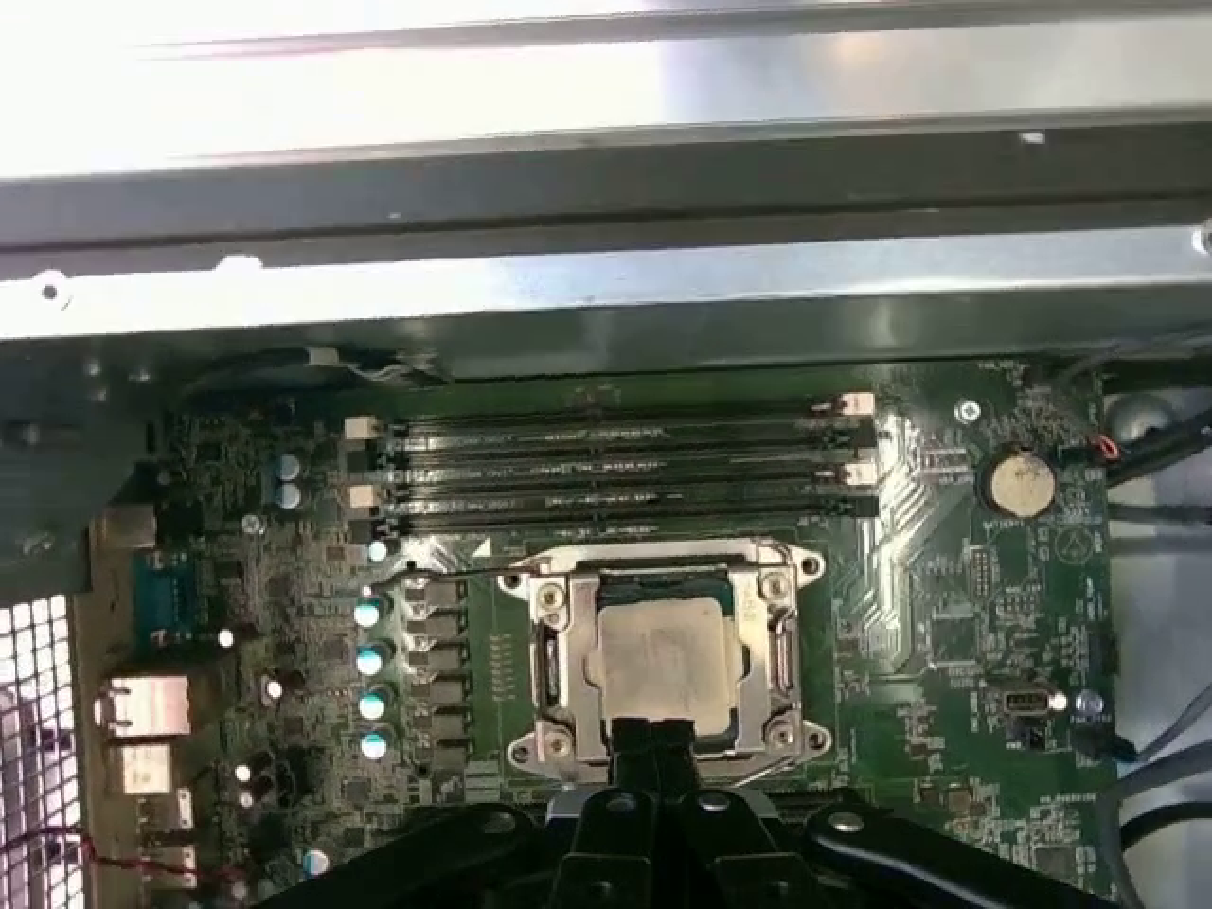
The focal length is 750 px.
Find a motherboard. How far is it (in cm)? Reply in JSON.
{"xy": [843, 567], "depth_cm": 23.7}
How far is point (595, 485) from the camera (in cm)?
23.6
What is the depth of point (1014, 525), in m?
0.237
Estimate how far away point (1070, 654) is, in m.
0.237
